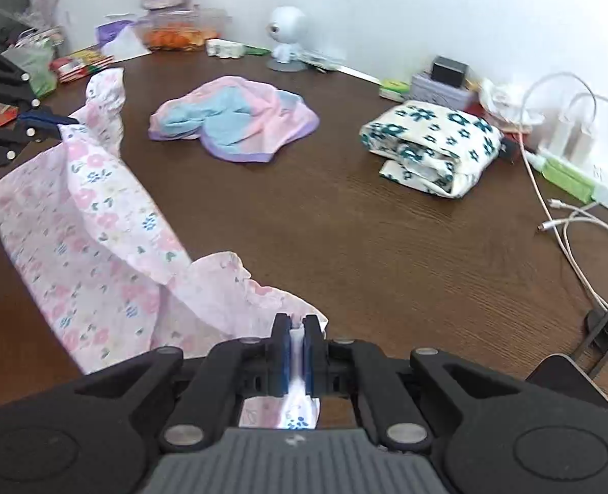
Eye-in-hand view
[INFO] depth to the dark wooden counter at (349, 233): 37.3 cm.
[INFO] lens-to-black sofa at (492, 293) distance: No black sofa in this image.
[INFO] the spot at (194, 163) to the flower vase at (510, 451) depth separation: Not in view.
